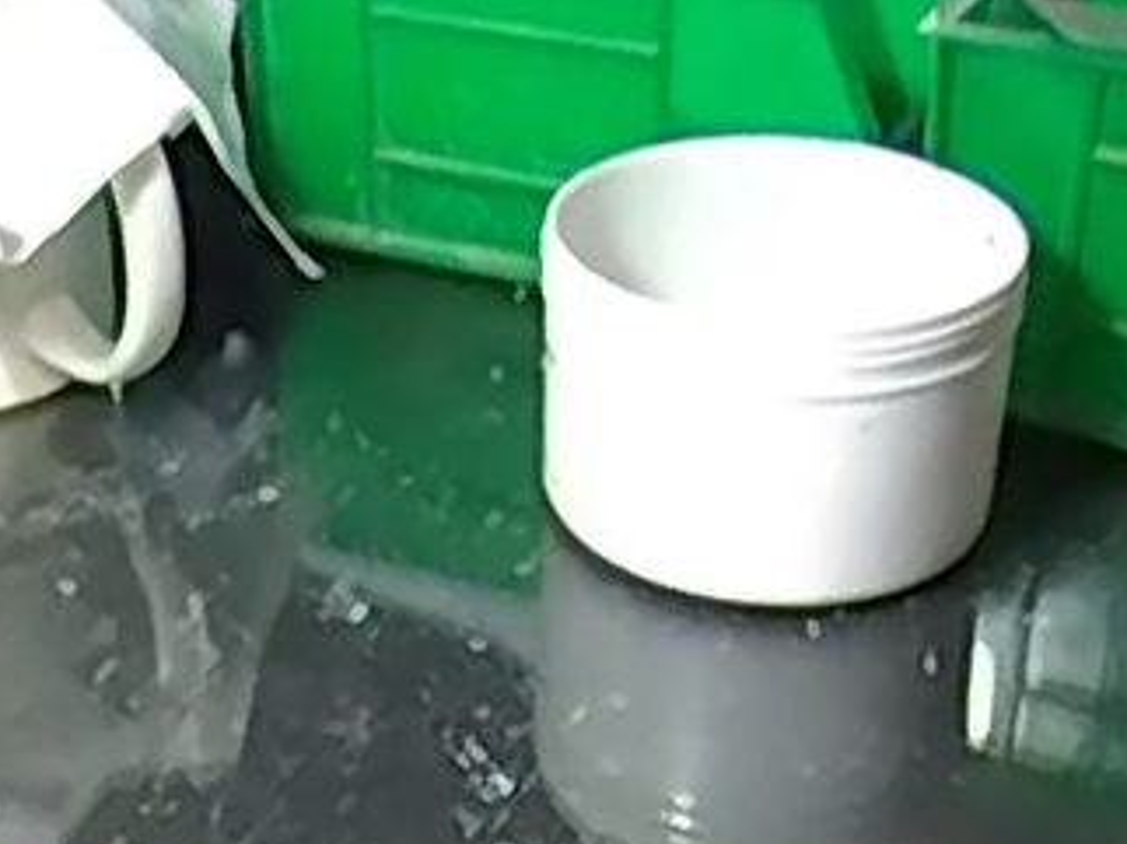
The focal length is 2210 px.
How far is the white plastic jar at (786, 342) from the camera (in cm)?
44.3
